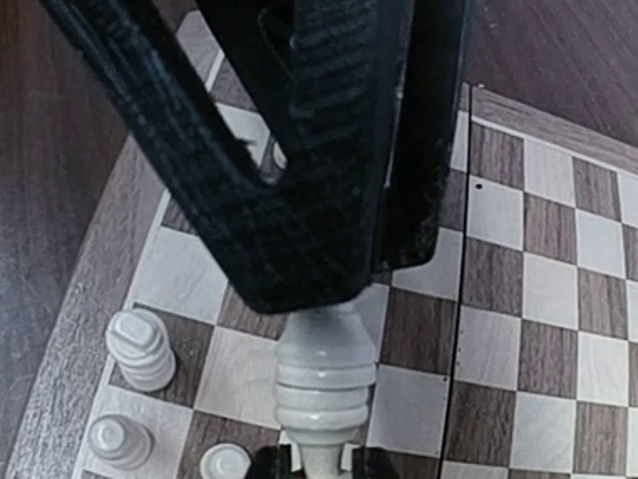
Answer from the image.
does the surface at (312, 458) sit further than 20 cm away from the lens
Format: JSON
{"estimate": false}
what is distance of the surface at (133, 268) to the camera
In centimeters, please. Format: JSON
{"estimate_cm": 19.6}
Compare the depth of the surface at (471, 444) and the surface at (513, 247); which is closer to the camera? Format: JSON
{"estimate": "surface at (471, 444)"}
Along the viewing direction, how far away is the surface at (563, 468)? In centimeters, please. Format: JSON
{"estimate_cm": 19.9}
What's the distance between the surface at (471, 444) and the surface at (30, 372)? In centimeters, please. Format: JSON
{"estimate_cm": 16.6}
